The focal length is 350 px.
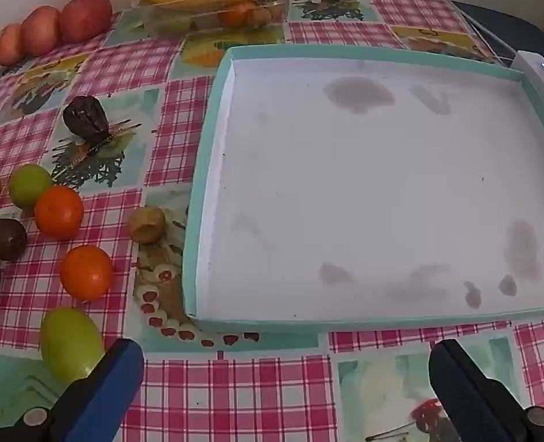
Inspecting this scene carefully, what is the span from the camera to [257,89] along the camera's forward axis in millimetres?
287

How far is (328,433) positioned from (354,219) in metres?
0.13

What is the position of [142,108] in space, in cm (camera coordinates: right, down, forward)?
(-11.8, -10.4, 29.7)

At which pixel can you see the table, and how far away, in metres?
(228, 423), 0.163 metres

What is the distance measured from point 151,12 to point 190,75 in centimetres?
10.9

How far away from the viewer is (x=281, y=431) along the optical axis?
0.521 ft

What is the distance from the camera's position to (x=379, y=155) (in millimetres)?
244

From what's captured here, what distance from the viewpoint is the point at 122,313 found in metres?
0.20

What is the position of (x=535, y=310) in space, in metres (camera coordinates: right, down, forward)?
(0.157, 0.051, 0.162)

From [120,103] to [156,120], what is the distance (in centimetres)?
5.2

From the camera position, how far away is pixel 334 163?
0.794 ft

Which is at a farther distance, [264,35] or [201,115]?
[264,35]

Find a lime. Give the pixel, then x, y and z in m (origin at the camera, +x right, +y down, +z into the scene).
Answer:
[72,344], at (-0.108, 0.064, 0.158)

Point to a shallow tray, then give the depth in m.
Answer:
[194,205], 0.202 m

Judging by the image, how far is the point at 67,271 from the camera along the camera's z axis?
18.6 centimetres

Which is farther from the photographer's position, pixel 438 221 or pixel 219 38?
pixel 219 38

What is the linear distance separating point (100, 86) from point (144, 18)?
0.10m

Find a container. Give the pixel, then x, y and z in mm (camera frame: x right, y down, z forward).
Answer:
(217, 12), at (-61, -229, 336)

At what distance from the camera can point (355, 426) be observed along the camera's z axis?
15.7 centimetres

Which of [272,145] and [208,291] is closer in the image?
[208,291]

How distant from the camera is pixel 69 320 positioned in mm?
167
